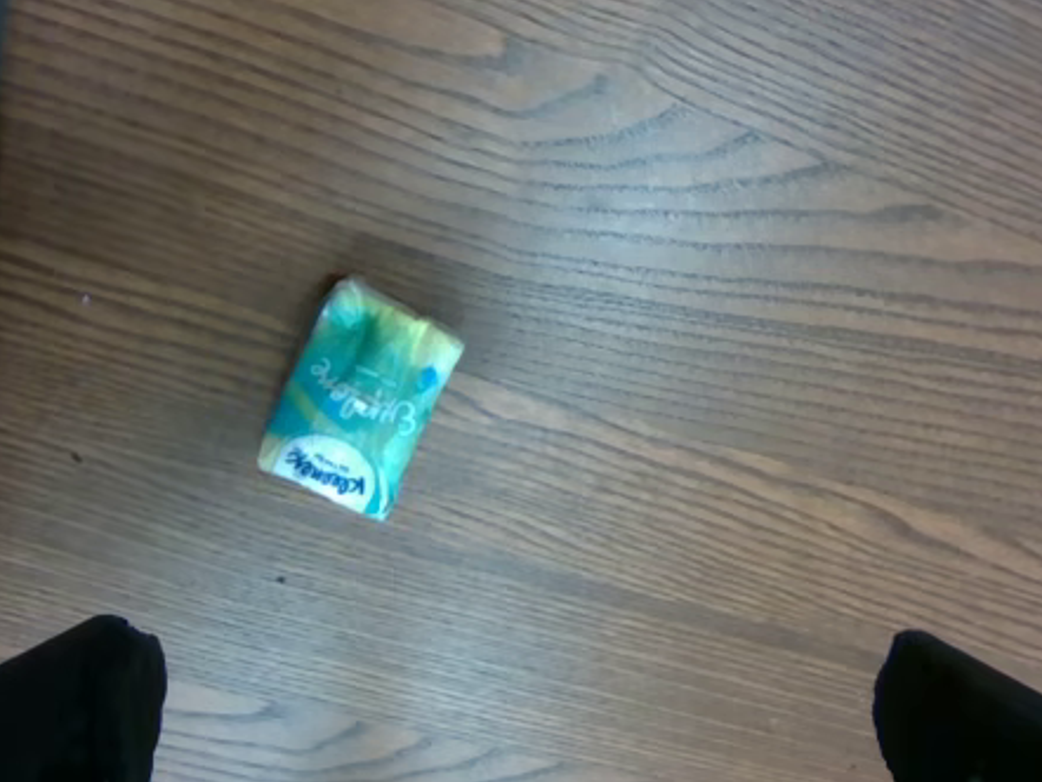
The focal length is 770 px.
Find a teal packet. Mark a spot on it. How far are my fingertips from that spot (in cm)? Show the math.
Where the fingertips would meet: pixel (502, 663), depth ≈ 9.5 cm
Teal packet: pixel (378, 359), depth ≈ 26.3 cm
Ahead = object depth - fingertip depth = 26.3 - 9.5 = 16.8 cm
Right of the fingertips ≈ -4.4 cm
Down from the fingertips ≈ -4.5 cm
Total distance = √(ahead² + right² + down²) = √(16.8² + (-4.4)² + (-4.5)²) = 17.9 cm
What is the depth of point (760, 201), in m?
0.30
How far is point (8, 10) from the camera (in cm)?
25.2
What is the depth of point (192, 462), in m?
0.30
